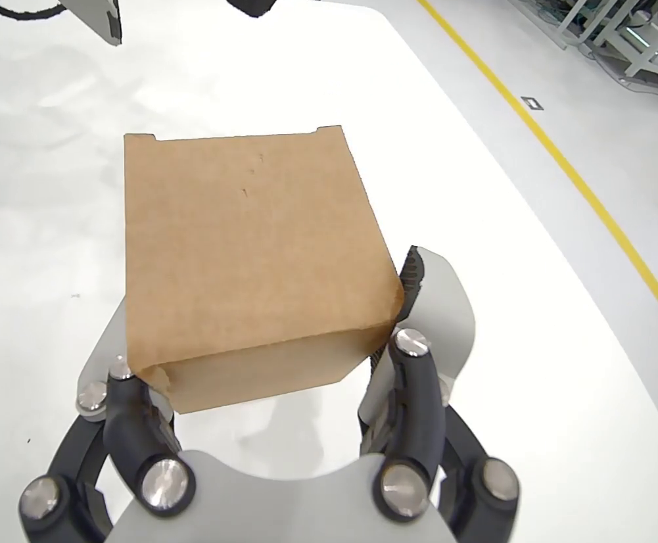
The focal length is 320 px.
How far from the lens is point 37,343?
0.599ft

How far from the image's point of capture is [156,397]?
0.08 m

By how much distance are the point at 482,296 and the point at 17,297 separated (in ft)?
1.24

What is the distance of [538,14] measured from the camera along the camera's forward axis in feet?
9.84

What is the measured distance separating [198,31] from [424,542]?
53.3 cm

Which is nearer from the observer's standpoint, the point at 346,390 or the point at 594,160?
the point at 346,390

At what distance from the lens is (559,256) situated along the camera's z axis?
36.3 centimetres

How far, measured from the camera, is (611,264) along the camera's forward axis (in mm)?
1456

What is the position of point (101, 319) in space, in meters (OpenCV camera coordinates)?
(-0.162, 0.035, 0.202)

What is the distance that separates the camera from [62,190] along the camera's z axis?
23.6 centimetres

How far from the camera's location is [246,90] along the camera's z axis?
36.0 centimetres

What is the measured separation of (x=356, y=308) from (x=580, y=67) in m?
3.68

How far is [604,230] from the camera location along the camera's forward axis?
1575 millimetres

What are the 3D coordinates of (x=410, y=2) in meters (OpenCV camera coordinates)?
(0.603, -2.001, 2.327)

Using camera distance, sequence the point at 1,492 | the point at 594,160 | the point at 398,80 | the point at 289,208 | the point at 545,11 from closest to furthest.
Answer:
1. the point at 289,208
2. the point at 1,492
3. the point at 398,80
4. the point at 594,160
5. the point at 545,11

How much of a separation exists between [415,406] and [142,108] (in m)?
0.37

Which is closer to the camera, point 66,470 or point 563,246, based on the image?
point 66,470

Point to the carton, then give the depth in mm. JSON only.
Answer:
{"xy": [245, 233], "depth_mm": 93}
